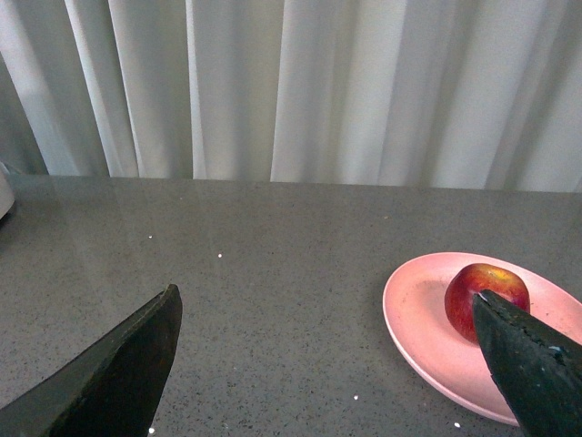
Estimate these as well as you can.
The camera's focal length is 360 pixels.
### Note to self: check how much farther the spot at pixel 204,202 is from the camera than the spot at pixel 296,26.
9.7cm

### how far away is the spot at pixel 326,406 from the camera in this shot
32.3cm

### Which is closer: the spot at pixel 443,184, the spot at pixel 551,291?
The spot at pixel 551,291

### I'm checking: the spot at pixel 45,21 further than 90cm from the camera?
Nope

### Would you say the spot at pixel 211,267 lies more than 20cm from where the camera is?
Yep

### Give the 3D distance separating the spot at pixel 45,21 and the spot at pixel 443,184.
75.8cm

